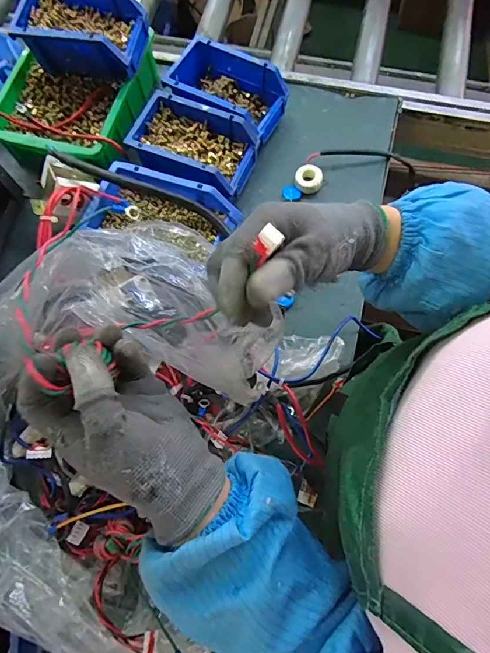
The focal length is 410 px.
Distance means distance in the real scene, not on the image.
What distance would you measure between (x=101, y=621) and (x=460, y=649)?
1.187 ft

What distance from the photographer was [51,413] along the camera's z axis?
273 millimetres

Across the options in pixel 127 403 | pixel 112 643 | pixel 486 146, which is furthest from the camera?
pixel 486 146

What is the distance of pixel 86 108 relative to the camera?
1.981 ft

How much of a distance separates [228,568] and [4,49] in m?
0.807

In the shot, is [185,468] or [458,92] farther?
[458,92]

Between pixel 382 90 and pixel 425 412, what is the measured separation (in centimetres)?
61.6

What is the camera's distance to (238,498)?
0.937ft

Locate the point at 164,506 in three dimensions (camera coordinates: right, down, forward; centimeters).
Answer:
(-5.0, 11.1, 25.7)

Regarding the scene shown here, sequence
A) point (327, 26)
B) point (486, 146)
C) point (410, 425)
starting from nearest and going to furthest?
point (410, 425)
point (486, 146)
point (327, 26)

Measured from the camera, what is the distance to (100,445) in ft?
0.802

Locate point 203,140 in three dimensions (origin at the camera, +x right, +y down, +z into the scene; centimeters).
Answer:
(-6.0, -26.6, 58.6)

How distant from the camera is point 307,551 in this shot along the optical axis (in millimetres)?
304

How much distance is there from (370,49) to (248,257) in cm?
71.3

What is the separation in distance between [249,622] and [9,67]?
2.472 feet

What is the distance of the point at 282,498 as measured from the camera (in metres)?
0.280

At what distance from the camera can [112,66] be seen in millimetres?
562

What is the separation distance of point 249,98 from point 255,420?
485 mm

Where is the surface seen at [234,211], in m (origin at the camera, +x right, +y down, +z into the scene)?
(-0.014, -0.154, 0.550)

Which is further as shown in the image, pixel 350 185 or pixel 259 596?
pixel 350 185

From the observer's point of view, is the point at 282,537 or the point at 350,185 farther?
the point at 350,185

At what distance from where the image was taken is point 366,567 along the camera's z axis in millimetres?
231

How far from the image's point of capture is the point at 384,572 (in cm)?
22.0
